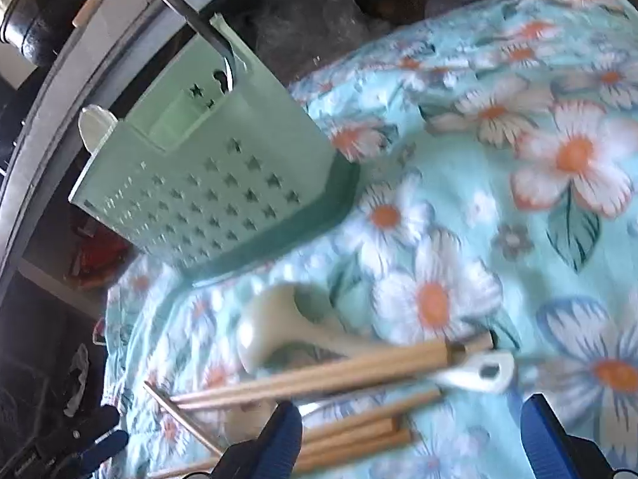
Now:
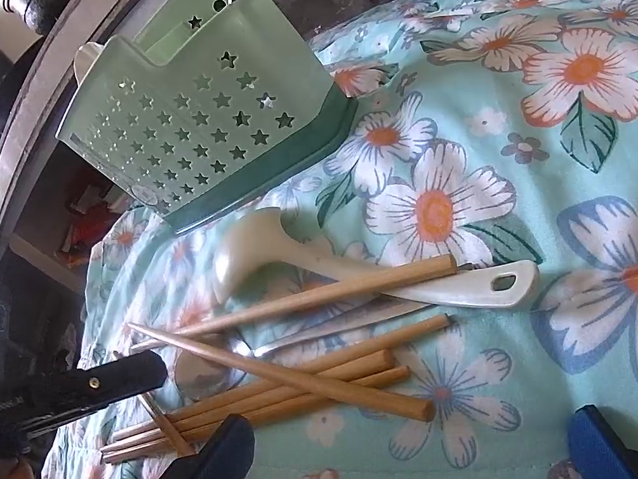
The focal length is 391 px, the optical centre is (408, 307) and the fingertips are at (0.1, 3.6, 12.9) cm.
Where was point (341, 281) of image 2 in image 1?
[353, 358]
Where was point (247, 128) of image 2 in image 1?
[257, 204]
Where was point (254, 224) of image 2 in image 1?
[274, 303]
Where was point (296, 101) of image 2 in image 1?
[301, 180]
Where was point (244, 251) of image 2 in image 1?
[266, 330]
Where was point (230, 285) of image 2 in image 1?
[255, 356]
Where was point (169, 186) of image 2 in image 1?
[185, 249]
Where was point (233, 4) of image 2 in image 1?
[234, 88]
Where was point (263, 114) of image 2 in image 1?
[271, 192]
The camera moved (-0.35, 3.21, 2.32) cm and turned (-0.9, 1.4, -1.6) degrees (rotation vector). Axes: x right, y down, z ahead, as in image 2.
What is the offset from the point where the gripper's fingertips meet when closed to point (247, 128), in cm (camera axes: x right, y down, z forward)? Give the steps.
Same point in image 1: (257, 204)
Lens distortion: too large to triangulate
Estimated depth ≈ 18.8 cm
Right of the camera ≈ -8.9 cm
Down from the camera ≈ -10.0 cm
Offset = (right, down, depth) - fingertips = (-8.9, -10.0, 18.8) - (0.1, 3.6, 12.9) = (-9.0, -13.6, 5.9) cm
Would closing now pinch that exact spot? no
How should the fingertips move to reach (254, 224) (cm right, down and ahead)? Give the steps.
Same point in image 1: (274, 303)
Lens distortion: too large to triangulate
Estimated depth ≈ 16.9 cm
Right of the camera ≈ -7.1 cm
Down from the camera ≈ -3.9 cm
Offset = (right, down, depth) - fingertips = (-7.1, -3.9, 16.9) - (0.1, 3.6, 12.9) = (-7.2, -7.5, 4.0) cm
Would closing now pinch that exact spot? no
